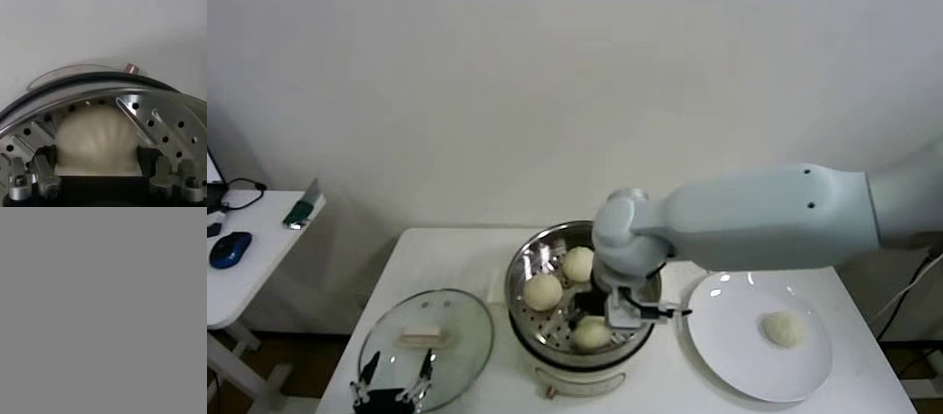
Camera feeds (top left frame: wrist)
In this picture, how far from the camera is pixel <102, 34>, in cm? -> approx. 37.8 cm
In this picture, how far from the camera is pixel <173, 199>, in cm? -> approx. 15.3 cm
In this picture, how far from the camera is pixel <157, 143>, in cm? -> approx. 27.2 cm
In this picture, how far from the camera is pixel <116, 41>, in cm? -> approx. 38.5 cm
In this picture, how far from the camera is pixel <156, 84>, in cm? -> approx. 19.2 cm
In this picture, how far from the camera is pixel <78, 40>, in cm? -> approx. 37.2 cm
